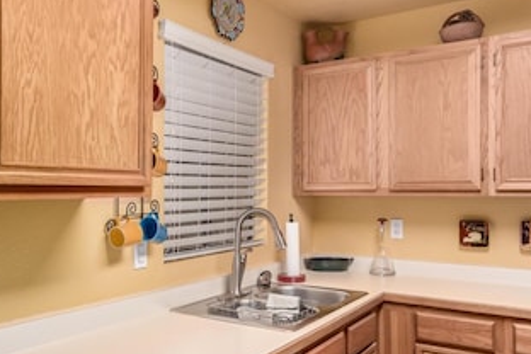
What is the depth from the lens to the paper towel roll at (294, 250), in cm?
272.9
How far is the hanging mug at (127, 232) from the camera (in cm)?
186.0
